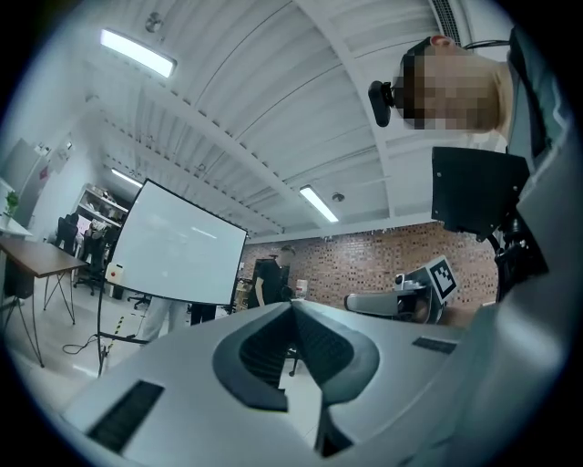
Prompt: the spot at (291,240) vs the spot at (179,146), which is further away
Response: spot at (291,240)

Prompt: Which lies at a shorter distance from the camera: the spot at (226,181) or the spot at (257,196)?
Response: spot at (226,181)

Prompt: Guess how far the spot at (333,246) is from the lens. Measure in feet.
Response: 12.7

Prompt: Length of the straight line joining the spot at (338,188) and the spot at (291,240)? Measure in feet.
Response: 8.4

